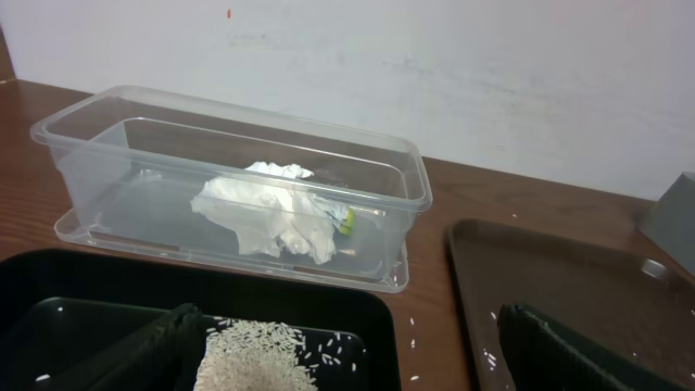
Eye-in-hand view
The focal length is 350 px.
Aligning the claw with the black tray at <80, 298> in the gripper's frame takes 20 cm left and 11 cm down.
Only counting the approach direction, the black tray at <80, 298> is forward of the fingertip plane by 13 cm.
